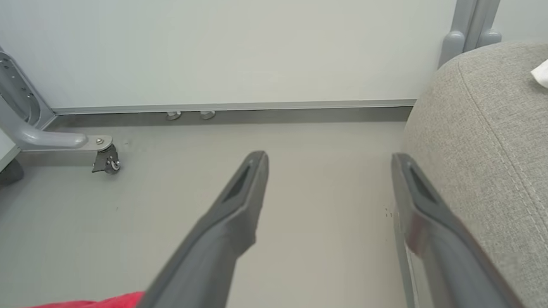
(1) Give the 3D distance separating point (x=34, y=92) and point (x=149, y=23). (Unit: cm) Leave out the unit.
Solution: 41.6
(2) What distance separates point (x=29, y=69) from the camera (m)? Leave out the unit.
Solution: 0.819
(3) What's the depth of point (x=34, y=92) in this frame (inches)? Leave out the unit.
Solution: 34.1
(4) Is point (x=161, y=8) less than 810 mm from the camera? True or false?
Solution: True.
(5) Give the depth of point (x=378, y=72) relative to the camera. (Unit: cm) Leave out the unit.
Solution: 65.1
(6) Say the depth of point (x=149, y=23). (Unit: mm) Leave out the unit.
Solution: 675
